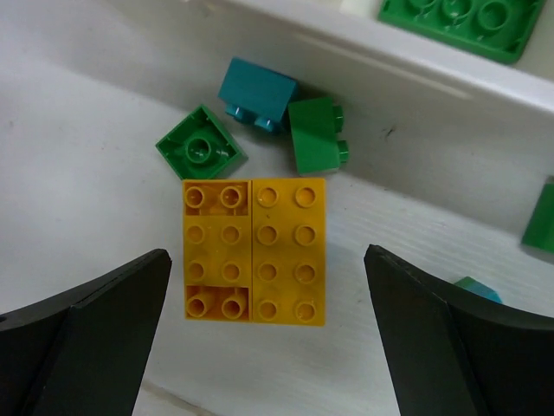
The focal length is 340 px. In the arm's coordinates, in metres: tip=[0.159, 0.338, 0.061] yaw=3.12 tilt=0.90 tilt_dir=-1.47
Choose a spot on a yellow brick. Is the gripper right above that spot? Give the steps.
Yellow brick: pixel (287, 205)
Spot straight below the gripper: (266, 254)
Offset right in the picture ≈ 0.011 m
Offset up in the picture ≈ 0.021 m
Picture right, in the arm's axes = (cos(yaw), sin(yaw)) = (cos(3.12), sin(3.12)) = (-1.000, 0.022)
Picture up, in the arm's axes = (-sin(yaw), cos(yaw)) = (-0.022, -1.000)
Move = offset right · picture right + offset up · picture up = 0.011 · (-1.000, 0.022) + 0.021 · (-0.022, -1.000) = (-0.011, -0.021) m
Goal = tip + move = (0.159, 0.338) + (-0.011, -0.021) = (0.148, 0.317) m
Length of the move = √((-0.011)² + (-0.021)²) = 0.024 m
Lined up (within 0.02 m)? 0.024 ≥ 0.02, so no
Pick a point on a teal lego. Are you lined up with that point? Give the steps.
Teal lego: pixel (256, 93)
Spot straight below the gripper: (266, 254)
Offset right in the picture ≈ -0.004 m
Offset up in the picture ≈ 0.072 m
Picture right, in the arm's axes = (cos(yaw), sin(yaw)) = (cos(3.12), sin(3.12)) = (-1.000, 0.022)
Picture up, in the arm's axes = (-sin(yaw), cos(yaw)) = (-0.022, -1.000)
Move = offset right · picture right + offset up · picture up = -0.004 · (-1.000, 0.022) + 0.072 · (-0.022, -1.000) = (0.002, -0.072) m
Goal = tip + move = (0.159, 0.338) + (0.002, -0.072) = (0.161, 0.266) m
Length of the move = √(0.002² + (-0.072)²) = 0.072 m
Lined up (within 0.02 m)? 0.072 ≥ 0.02, so no
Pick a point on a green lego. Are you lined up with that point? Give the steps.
Green lego: pixel (201, 151)
Spot straight below the gripper: (266, 254)
Offset right in the picture ≈ -0.036 m
Offset up in the picture ≈ 0.049 m
Picture right, in the arm's axes = (cos(yaw), sin(yaw)) = (cos(3.12), sin(3.12)) = (-1.000, 0.022)
Picture up, in the arm's axes = (-sin(yaw), cos(yaw)) = (-0.022, -1.000)
Move = offset right · picture right + offset up · picture up = -0.036 · (-1.000, 0.022) + 0.049 · (-0.022, -1.000) = (0.035, -0.050) m
Goal = tip + move = (0.159, 0.338) + (0.035, -0.050) = (0.194, 0.288) m
Length of the move = √(0.035² + (-0.050)²) = 0.061 m
Lined up (within 0.02 m)? 0.061 ≥ 0.02, so no
